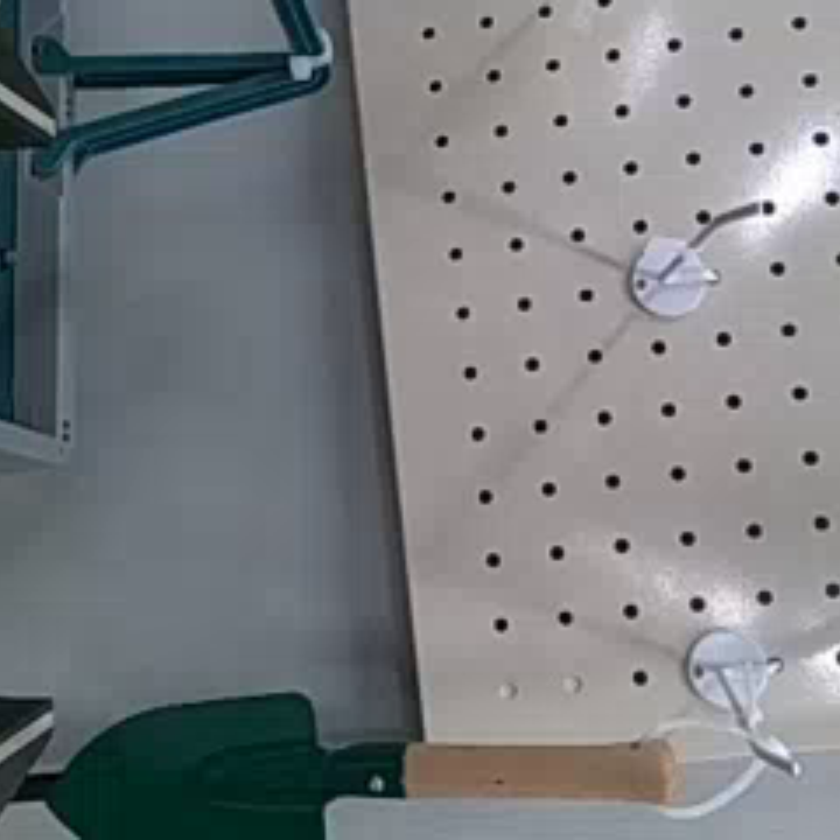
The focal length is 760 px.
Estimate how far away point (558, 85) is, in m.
0.365
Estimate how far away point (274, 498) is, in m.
0.391
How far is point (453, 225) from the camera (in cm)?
36.5
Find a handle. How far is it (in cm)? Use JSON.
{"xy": [624, 771], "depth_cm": 24.2}
